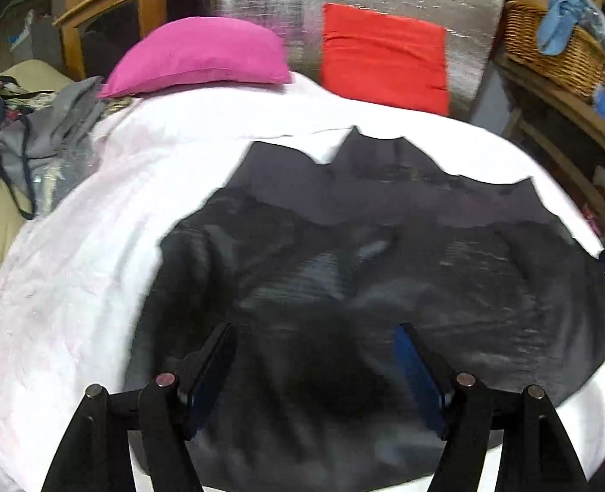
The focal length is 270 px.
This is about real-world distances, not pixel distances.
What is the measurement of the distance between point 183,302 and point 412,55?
0.828 metres

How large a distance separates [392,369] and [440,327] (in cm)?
4.3

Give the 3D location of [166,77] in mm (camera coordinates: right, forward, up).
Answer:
(-256, 373, 315)

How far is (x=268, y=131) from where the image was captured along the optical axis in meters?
0.443

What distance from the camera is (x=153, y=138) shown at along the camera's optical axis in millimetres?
431

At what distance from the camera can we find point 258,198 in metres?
0.238

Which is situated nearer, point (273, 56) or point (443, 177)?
point (443, 177)

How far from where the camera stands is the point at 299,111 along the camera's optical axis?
452 mm

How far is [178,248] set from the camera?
0.176 meters

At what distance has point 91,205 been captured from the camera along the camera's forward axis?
316 mm

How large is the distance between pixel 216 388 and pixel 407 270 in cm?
14.2

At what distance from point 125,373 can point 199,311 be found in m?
0.064

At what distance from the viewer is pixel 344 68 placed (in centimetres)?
59.5

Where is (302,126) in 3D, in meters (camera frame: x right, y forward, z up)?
(-0.001, 0.459, 0.222)

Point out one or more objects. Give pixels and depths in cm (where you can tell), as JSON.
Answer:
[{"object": "bed", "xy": [77, 271]}, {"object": "black jacket", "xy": [358, 271], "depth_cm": 17.7}]

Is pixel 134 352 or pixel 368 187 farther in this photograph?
pixel 368 187

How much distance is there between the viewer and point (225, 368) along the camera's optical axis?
0.090m
